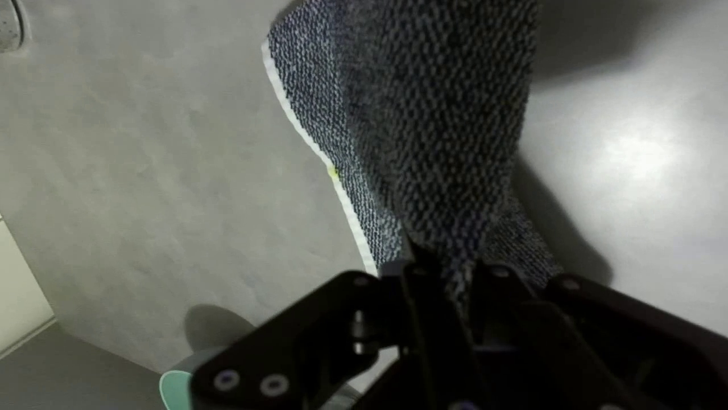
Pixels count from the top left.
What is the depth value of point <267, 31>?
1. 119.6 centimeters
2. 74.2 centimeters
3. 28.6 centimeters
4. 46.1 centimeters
3
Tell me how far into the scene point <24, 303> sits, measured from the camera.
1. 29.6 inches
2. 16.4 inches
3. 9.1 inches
1
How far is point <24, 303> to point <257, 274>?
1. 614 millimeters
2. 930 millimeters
1
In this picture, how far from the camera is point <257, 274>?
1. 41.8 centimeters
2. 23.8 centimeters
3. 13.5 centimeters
1
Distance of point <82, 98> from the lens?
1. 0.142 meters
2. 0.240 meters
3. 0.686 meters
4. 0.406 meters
4
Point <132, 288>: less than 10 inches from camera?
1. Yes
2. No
2
